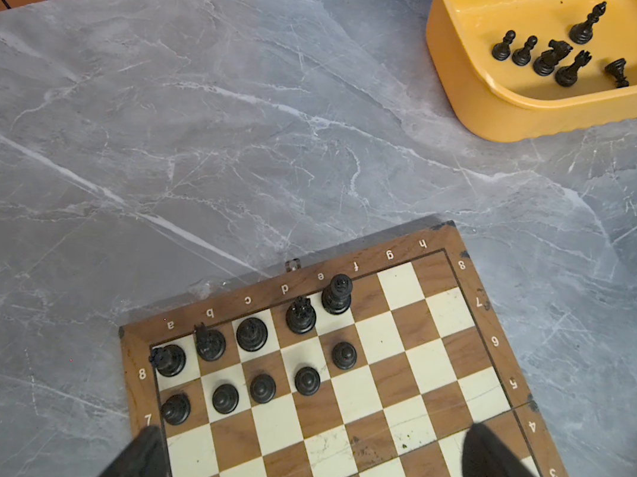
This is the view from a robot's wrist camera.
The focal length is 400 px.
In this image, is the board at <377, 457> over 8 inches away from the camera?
yes
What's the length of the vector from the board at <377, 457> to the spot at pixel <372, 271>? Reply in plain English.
The direct distance between the board at <377, 457> and the spot at pixel <372, 271> works out to 10.7 centimetres.
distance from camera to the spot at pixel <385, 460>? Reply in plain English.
The range from the camera to the spot at pixel <385, 460> is 24.3 centimetres.
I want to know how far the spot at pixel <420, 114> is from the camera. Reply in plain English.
The distance from the camera to the spot at pixel <420, 114> is 34.0 centimetres.
